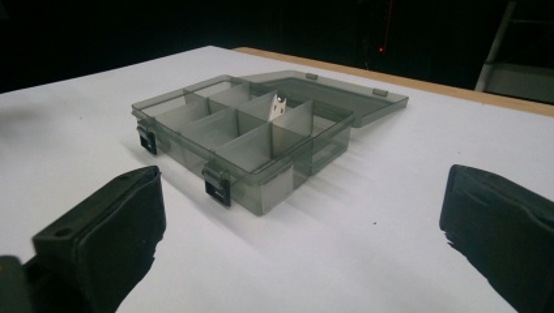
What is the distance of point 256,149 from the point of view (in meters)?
0.254

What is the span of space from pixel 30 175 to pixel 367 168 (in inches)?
12.75

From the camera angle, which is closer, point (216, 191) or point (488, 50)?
point (216, 191)

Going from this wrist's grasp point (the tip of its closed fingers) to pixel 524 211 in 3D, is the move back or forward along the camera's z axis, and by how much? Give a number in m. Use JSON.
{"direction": "back", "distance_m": 0.050}

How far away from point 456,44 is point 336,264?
1.763 m

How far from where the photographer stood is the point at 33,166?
0.942ft

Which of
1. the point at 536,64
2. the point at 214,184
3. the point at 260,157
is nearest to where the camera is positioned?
the point at 214,184

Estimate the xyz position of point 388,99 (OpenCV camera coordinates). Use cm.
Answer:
(14.9, -7.5, 37.6)

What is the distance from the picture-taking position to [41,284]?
0.052m

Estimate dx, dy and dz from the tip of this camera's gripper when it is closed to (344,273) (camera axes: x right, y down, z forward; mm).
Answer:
(33, 66, 62)

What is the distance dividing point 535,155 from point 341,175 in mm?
189

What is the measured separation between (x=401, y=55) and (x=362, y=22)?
35.2cm

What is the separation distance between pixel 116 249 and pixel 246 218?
0.153 m

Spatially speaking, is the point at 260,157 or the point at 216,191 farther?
the point at 260,157

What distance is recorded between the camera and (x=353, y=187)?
241mm

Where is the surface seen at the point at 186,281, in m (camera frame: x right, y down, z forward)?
(-0.055, 0.077, 0.173)

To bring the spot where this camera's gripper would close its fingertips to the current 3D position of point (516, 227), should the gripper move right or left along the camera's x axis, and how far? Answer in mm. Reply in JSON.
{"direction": "right", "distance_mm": 46}

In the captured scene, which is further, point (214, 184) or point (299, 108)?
point (299, 108)

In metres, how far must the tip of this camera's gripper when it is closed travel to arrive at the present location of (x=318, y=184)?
0.137

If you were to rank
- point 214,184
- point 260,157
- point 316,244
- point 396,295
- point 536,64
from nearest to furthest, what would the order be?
1. point 396,295
2. point 316,244
3. point 214,184
4. point 260,157
5. point 536,64

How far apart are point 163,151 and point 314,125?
16.0 cm

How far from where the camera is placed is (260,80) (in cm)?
47.0

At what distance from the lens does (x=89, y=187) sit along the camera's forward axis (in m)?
0.255

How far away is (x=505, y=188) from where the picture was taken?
0.069 metres

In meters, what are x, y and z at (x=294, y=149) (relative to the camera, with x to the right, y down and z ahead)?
(0.014, -0.005, 0.214)

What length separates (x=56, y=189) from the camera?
0.255 metres

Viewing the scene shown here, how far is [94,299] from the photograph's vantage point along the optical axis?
5.8cm
